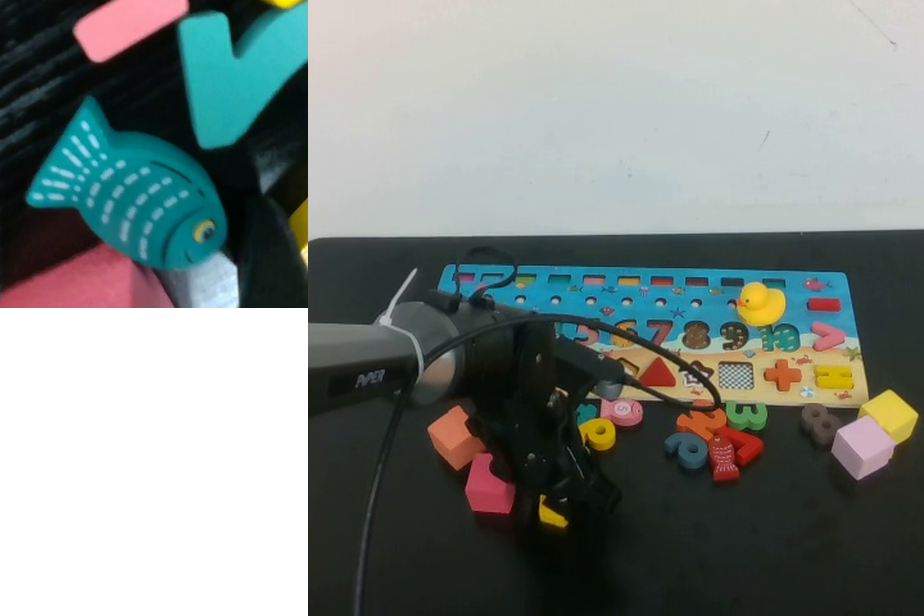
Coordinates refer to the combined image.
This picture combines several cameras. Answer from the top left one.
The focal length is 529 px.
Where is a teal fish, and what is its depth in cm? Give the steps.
Location: (135, 198)
Edges: (54, 147), (221, 245)
Span in the image = sqrt((221 - 54)**2 + (245 - 147)**2) = 194 px
Physical span ~ 3.9 cm
Depth = focal length * physical span / span in the image = 529 * 3.9 / 194 = 10.6 cm
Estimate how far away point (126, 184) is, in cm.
10.3
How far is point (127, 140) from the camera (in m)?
0.107
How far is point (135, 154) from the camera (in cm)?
10.3
